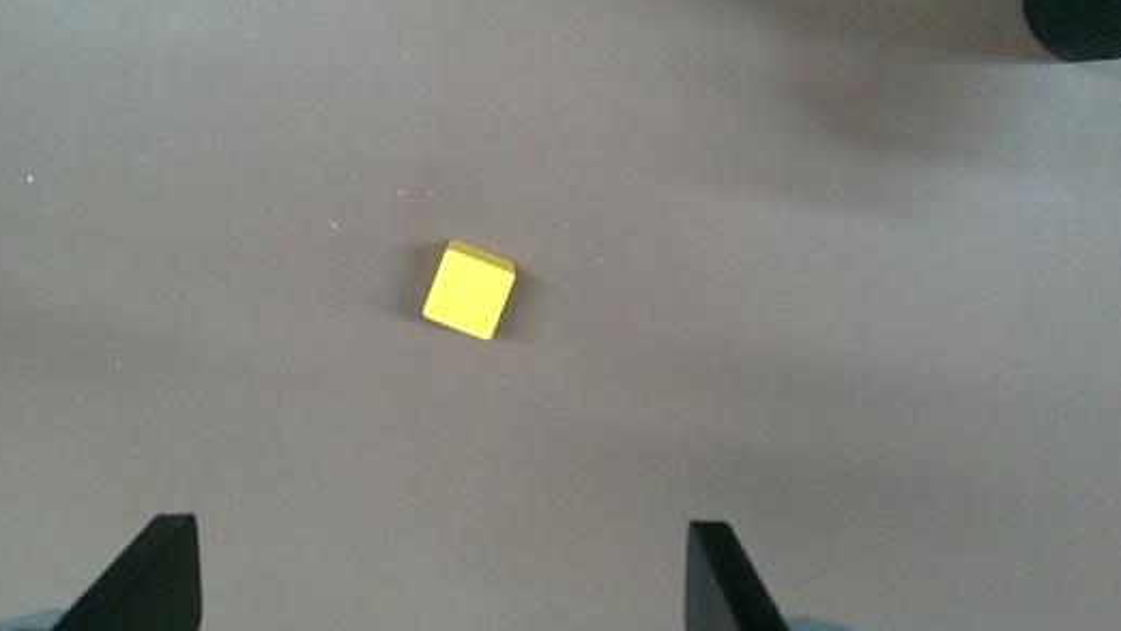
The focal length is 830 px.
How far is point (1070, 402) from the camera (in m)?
0.620
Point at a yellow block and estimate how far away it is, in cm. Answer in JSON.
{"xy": [473, 280], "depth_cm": 55.5}
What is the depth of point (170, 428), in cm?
62.0
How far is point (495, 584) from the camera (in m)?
0.640
